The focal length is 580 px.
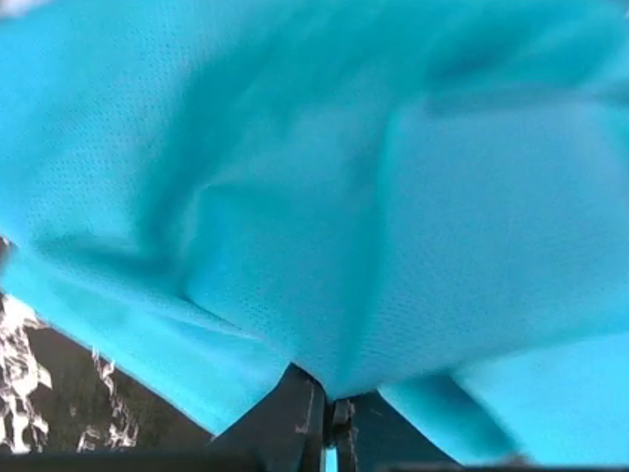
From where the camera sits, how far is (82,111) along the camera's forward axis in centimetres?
15.1

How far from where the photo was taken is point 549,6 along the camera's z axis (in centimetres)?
17.6

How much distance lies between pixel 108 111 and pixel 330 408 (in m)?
0.096

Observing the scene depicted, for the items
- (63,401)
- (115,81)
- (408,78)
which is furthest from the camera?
(63,401)

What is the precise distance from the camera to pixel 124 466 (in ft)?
0.111

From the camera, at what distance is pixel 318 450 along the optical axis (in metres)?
0.083

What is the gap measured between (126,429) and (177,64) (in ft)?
0.587

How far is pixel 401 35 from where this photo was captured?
16.8 cm

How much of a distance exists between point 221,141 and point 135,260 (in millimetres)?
39

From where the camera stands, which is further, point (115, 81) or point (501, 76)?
point (501, 76)

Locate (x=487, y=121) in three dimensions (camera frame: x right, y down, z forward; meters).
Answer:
(0.050, -0.033, 0.169)

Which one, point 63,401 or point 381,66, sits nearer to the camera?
point 381,66

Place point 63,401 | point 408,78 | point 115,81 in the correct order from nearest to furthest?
point 115,81
point 408,78
point 63,401

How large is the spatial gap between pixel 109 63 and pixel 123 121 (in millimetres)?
15

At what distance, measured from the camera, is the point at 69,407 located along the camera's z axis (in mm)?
263

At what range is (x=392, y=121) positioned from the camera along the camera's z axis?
0.564ft

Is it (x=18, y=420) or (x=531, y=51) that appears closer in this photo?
(x=531, y=51)

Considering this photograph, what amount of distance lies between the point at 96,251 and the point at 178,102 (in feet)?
0.144

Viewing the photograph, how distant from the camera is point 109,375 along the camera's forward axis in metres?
0.256

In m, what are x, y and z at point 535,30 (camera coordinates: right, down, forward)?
(0.066, -0.061, 0.176)

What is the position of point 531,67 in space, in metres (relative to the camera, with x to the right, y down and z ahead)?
(0.066, -0.051, 0.178)

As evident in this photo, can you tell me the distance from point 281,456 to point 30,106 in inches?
4.75

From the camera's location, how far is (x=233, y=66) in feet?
0.516
